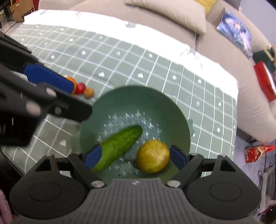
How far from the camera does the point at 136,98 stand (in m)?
0.266

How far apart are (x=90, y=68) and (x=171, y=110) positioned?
0.798 ft

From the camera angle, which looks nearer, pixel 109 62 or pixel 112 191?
pixel 112 191

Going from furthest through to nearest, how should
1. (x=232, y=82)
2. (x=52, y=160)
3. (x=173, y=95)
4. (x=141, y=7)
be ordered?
(x=141, y=7)
(x=232, y=82)
(x=173, y=95)
(x=52, y=160)

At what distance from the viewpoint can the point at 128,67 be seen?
1.156 ft

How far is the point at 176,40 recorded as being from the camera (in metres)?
0.459

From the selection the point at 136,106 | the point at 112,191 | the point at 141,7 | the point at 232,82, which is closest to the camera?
the point at 112,191

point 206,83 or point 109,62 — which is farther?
point 206,83

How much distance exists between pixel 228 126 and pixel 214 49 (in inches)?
16.63

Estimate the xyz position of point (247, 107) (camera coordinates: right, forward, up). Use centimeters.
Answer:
(65.1, 54.9, 5.1)

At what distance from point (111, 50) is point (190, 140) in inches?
13.50

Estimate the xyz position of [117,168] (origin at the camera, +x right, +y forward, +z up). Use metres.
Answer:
(-0.039, 0.254, -0.110)

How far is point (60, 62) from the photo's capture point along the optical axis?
1.040 ft

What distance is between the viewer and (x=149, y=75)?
35.7cm

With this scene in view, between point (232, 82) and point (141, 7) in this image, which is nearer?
point (232, 82)

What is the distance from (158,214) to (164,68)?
0.400 m

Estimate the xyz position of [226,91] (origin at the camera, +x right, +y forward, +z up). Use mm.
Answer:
(358, 415, 98)

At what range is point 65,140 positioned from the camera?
25.4 cm

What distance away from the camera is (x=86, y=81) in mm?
312

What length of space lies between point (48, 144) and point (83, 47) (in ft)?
1.019

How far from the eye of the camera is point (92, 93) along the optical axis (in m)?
0.290

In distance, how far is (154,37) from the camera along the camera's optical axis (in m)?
0.436

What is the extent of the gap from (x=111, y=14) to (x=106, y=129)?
53.6 cm
